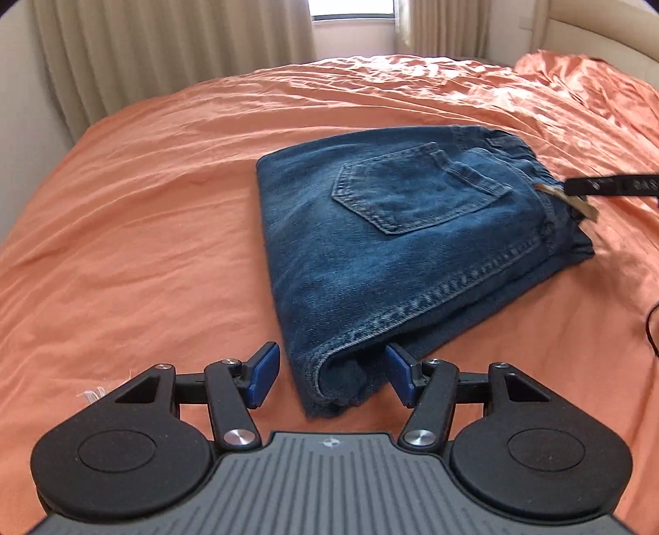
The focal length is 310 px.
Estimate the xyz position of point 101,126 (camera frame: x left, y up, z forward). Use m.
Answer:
(0.710, 0.459, 0.653)

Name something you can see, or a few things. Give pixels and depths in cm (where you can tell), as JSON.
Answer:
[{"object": "padded headboard", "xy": [597, 37]}, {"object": "whole bed", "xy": [144, 214], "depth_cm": 32.8}]

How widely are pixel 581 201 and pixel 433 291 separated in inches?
7.56

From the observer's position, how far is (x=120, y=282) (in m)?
0.26

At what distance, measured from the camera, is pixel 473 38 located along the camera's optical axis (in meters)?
1.40

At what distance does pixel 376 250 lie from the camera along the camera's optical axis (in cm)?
21.4

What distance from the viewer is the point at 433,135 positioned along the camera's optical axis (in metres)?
0.33

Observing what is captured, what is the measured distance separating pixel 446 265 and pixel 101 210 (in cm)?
42.8

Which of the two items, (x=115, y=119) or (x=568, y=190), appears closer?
(x=568, y=190)

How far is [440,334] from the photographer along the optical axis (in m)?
0.20

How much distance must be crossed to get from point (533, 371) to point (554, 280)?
101 millimetres

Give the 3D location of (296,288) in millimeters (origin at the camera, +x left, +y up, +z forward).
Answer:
(25, -8, 209)

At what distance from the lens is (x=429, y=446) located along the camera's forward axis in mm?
58

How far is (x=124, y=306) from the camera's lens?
23.8 centimetres

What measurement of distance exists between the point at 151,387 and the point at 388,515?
0.08 meters

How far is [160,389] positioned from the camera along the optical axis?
0.08 metres

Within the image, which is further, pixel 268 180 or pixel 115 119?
pixel 115 119
